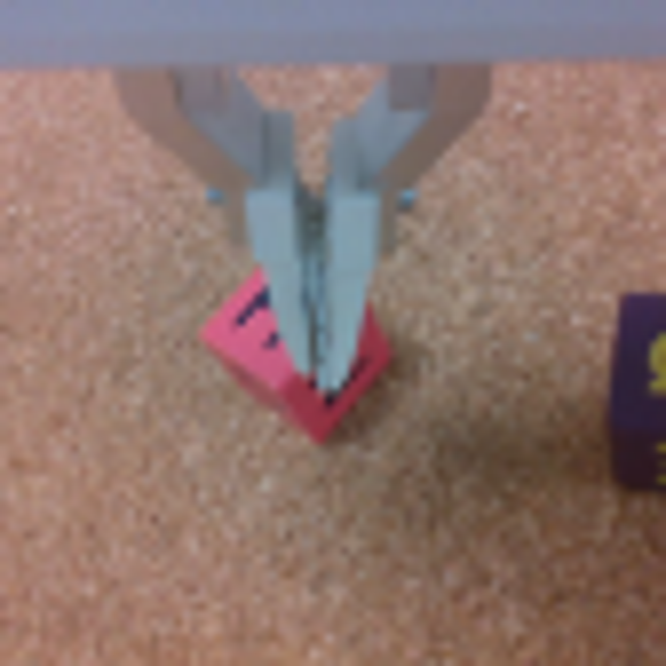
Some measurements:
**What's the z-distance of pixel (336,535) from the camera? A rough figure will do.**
22 cm

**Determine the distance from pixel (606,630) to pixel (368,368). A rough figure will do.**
9 cm

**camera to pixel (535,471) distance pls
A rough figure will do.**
21 cm

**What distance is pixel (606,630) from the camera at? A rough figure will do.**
19 cm

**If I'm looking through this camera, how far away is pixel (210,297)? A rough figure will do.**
27 cm

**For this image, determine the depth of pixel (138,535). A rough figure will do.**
24 cm

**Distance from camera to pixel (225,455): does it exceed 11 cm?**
Yes

